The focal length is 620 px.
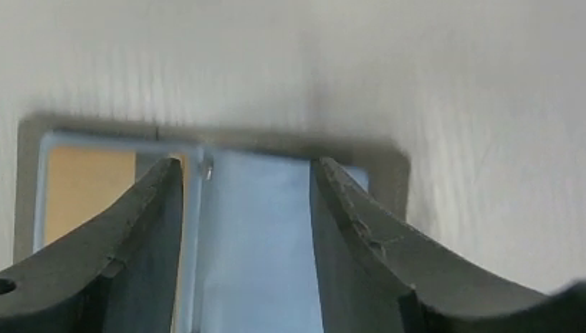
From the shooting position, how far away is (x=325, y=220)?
0.398 feet

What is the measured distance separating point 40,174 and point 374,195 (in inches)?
5.26

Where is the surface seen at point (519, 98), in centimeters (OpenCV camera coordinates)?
(8.7, -2.7, 24.4)

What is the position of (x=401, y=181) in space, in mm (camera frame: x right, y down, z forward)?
(43, 5, 250)

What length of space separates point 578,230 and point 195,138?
0.154 meters

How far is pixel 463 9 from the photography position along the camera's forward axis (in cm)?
23.9

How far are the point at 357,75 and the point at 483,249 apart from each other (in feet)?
0.277

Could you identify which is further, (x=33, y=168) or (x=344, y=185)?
(x=33, y=168)

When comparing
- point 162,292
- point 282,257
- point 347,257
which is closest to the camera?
point 347,257

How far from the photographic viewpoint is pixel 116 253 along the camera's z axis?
0.290ft

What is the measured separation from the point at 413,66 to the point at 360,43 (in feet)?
0.074

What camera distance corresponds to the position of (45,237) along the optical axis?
0.247 meters

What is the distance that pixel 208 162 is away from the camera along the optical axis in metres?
0.247

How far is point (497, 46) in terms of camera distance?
24.1 centimetres

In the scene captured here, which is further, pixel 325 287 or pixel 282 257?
pixel 282 257

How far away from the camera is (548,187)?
24.9 centimetres

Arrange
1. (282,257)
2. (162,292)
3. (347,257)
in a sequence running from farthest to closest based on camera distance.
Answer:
(282,257) → (162,292) → (347,257)

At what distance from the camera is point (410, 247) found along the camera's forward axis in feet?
0.306

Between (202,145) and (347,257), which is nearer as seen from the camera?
(347,257)

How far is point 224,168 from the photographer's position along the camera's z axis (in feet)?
0.800

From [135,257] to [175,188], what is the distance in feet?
0.135

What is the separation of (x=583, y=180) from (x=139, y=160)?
17.3 cm

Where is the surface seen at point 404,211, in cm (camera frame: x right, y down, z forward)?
(4.4, 1.7, 25.2)
